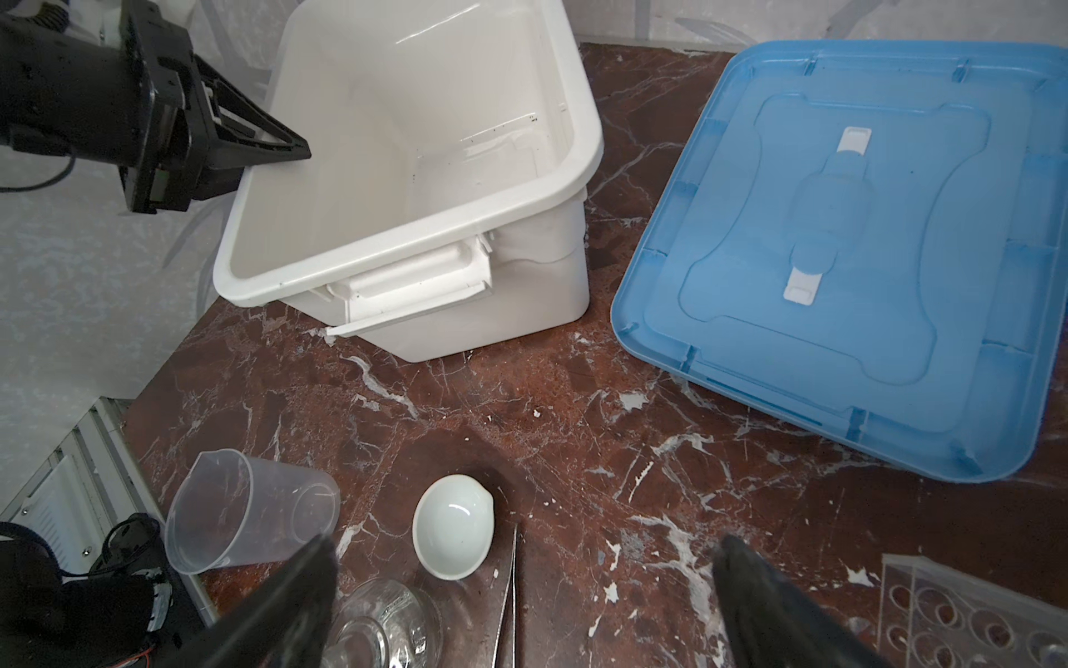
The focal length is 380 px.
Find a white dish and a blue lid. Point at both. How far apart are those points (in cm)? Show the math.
White dish: pixel (454, 526), depth ≈ 28.7 cm
Blue lid: pixel (837, 231), depth ≈ 29.0 cm
Offset in the image plane ≈ 36.4 cm
Depth offset = 29.0 − 28.7 = 0.3 cm
Total distance = √(offset in the image plane² + depth offset²) = √(36.4² + 0.3²) = 36.4 cm
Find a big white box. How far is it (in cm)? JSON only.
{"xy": [405, 231], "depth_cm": 20.2}
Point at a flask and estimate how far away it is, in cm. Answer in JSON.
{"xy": [381, 630], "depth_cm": 23.9}
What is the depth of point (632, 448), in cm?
28.2
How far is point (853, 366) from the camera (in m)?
0.25
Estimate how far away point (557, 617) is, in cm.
25.6
